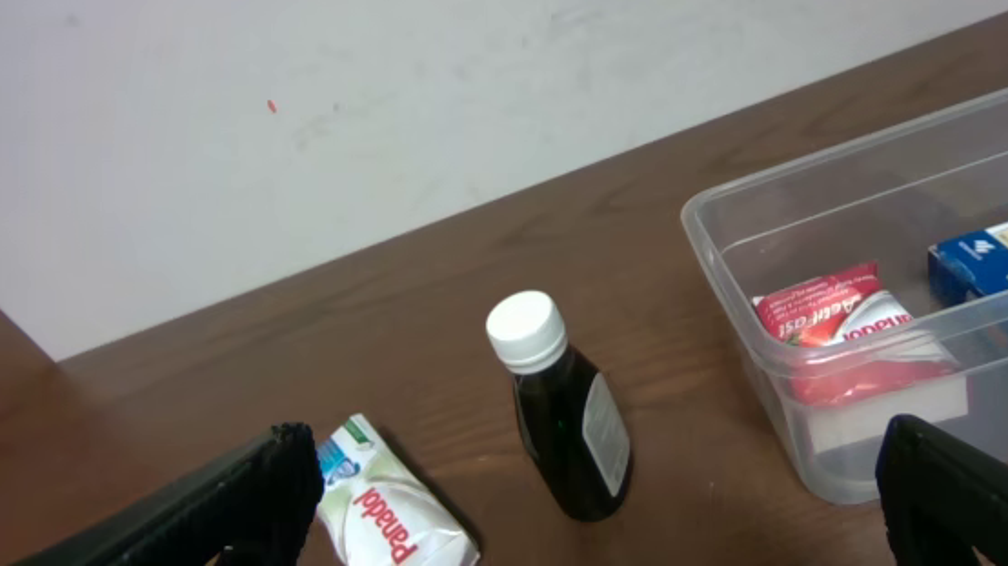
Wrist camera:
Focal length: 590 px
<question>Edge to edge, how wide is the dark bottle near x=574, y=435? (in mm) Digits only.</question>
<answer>43</answer>
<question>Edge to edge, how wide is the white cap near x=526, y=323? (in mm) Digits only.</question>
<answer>29</answer>
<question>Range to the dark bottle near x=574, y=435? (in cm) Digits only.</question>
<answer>25.3</answer>
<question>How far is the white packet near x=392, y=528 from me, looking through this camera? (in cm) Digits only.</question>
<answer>27.3</answer>
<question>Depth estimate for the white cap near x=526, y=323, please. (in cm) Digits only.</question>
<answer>23.7</answer>
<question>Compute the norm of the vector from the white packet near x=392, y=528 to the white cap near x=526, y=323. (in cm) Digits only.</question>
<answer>12.6</answer>
